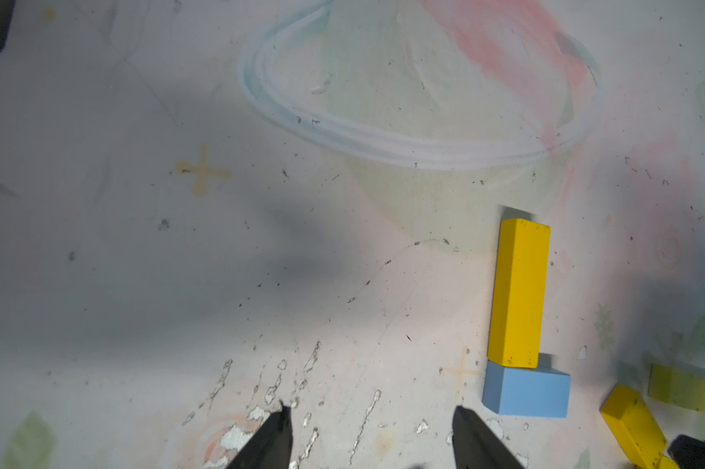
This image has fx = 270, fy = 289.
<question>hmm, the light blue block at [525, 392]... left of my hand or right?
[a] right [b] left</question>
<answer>a</answer>
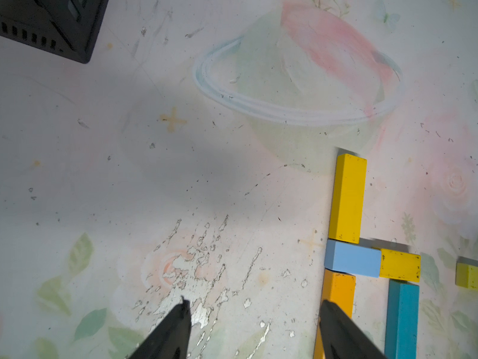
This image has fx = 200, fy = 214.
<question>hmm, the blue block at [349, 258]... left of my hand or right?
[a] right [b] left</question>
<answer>a</answer>
